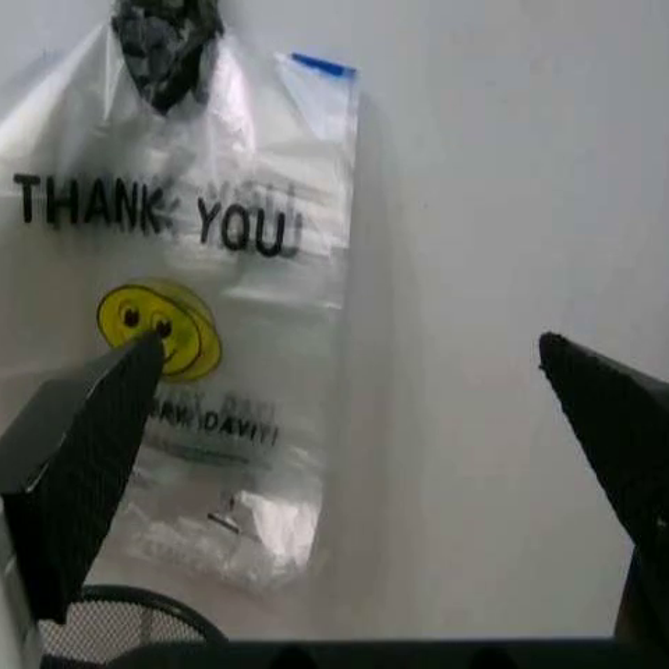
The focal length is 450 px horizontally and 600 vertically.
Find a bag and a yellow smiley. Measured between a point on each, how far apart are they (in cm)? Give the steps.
Bag: at (113, 216), depth ≈ 40.2 cm
Yellow smiley: at (147, 305), depth ≈ 40.6 cm
Difference across the image ≈ 6.6 cm
Depth difference = 40.6 − 40.2 = 0.4 cm
Distance = √(difference across the image² + depth difference²) = √(6.6² + 0.4²) = 6.6 cm
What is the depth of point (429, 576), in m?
0.474
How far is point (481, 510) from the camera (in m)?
0.461
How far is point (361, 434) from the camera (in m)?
0.454
